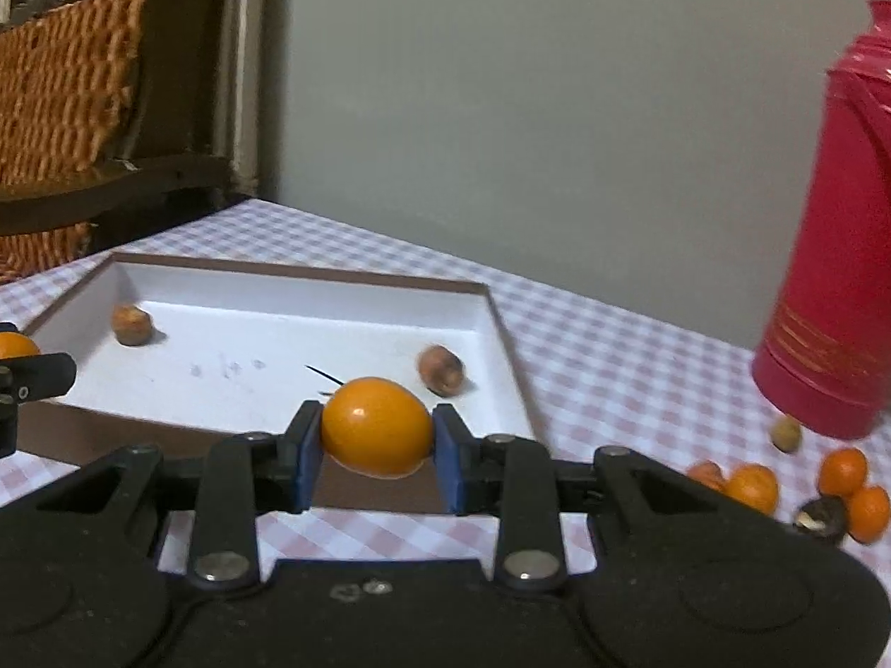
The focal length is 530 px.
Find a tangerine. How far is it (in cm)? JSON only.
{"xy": [4, 345], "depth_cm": 18.0}
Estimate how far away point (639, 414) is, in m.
0.347
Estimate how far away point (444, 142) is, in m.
0.621
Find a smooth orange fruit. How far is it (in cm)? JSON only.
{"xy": [377, 428], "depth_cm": 12.8}
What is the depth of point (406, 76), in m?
0.622
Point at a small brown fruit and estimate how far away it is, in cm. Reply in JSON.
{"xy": [440, 371], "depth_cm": 34.6}
